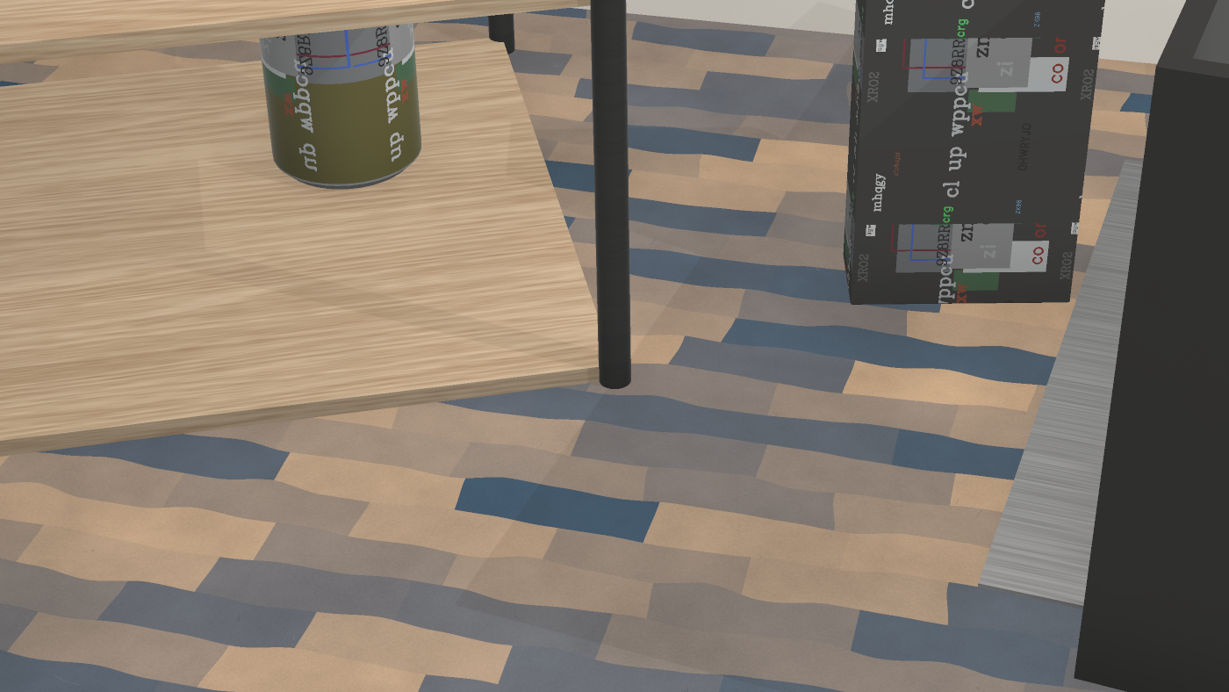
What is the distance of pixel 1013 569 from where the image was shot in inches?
30.16

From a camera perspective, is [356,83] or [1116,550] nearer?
[1116,550]

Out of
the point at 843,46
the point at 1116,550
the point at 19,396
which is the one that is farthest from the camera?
the point at 843,46

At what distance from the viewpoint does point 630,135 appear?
1.027m

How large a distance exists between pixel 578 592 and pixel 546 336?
146mm

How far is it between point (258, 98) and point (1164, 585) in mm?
525

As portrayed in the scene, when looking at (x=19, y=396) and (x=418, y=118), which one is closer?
(x=19, y=396)

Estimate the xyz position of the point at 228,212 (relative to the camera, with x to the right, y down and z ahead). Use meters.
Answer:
(-0.165, -0.057, 0.961)

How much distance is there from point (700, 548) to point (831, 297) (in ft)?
0.557

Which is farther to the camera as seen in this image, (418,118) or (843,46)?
(843,46)

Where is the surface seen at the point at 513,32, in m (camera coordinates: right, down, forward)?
(-0.049, -0.153, 1.094)

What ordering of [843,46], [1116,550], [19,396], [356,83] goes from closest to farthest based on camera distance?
1. [1116,550]
2. [19,396]
3. [356,83]
4. [843,46]

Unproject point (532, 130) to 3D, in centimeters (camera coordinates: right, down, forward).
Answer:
(-3.7, -9.8, 101.8)

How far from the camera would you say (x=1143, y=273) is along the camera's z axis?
635 millimetres

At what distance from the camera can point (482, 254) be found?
93.0 cm

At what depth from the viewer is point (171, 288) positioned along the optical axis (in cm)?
91.2

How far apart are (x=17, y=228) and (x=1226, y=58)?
0.516 m

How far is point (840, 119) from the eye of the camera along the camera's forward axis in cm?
103.6

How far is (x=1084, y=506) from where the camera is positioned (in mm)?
794

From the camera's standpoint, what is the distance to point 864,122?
0.859 m

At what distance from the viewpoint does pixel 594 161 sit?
2.655 ft

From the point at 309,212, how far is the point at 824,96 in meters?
0.256

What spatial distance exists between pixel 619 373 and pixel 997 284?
0.532ft
